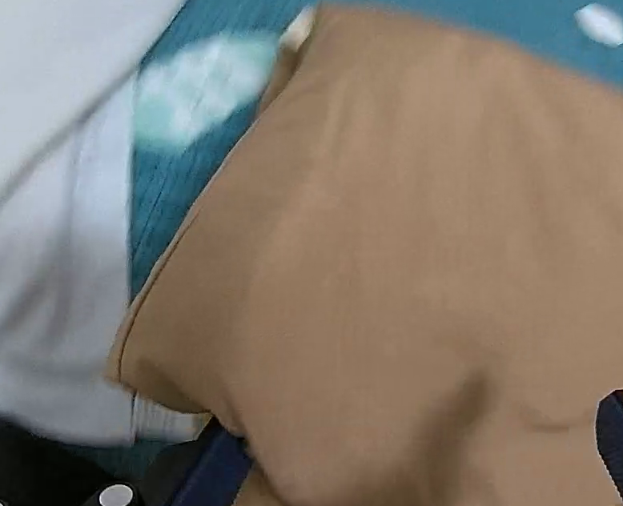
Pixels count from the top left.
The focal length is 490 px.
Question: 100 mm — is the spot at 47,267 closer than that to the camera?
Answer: No

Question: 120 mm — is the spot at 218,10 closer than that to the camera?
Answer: No

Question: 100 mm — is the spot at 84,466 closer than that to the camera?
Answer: No

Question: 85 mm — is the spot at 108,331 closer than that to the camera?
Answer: No

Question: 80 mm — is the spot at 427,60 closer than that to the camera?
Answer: No

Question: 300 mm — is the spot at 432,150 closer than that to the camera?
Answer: Yes

